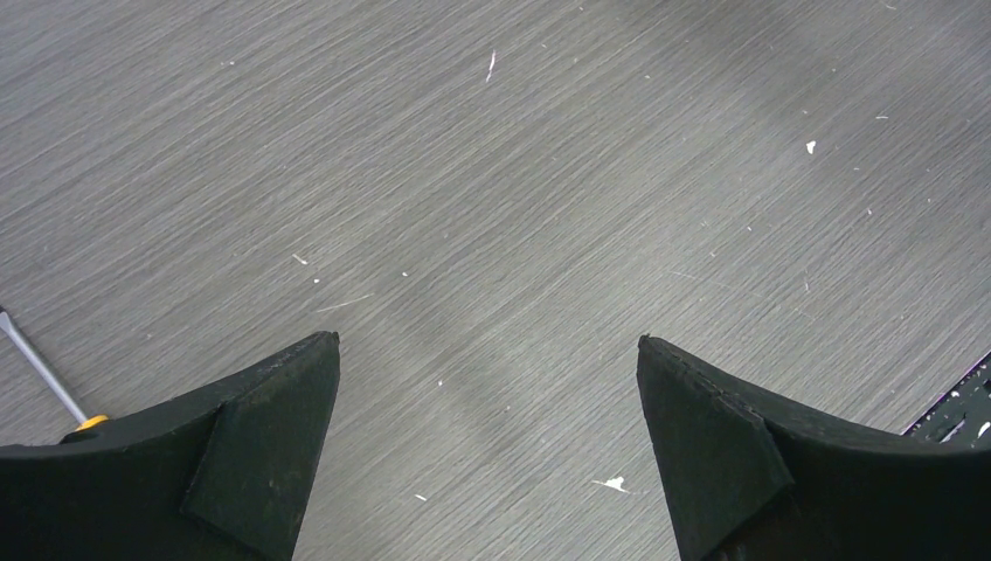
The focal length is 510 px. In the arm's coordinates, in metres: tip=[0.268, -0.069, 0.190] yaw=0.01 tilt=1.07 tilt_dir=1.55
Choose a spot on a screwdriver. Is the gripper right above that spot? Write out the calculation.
Screwdriver: pixel (63, 396)
Spot straight below the gripper: (472, 366)
Offset right in the image ~ -0.240 m
Offset up in the image ~ -0.021 m
Image right, in the arm's axes = (cos(yaw), sin(yaw)) = (cos(0.01), sin(0.01)) = (1.000, 0.010)
Image up, in the arm's axes = (-sin(yaw), cos(yaw)) = (-0.010, 1.000)
Move = offset right * image right + offset up * image up = -0.240 * (1.000, 0.010) + (-0.021) * (-0.010, 1.000) = (-0.240, -0.023) m
New position = tip + move = (0.268, -0.069) + (-0.240, -0.023) = (0.028, -0.092) m
Distance to move = sqrt((-0.240)**2 + (-0.023)**2) = 0.241 m
Lined up (within 0.02 m)? 0.241 >= 0.02, so no
